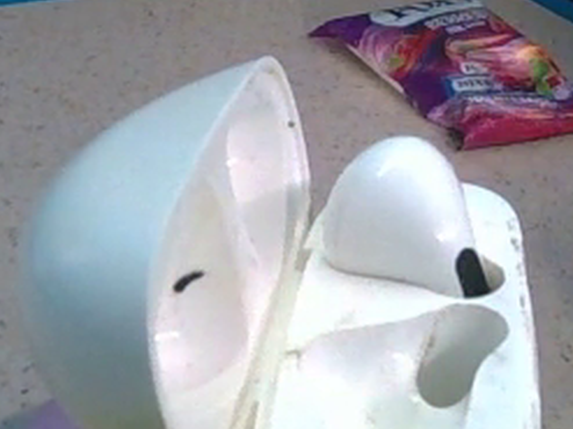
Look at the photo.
Input: Facing the lens head-on, would the lid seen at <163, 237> be off to your left or right?
Output: right
Input: After img = np.flipud(img), which side of the earbud seen at <395, 226> is the lid on, left or right?
Output: left
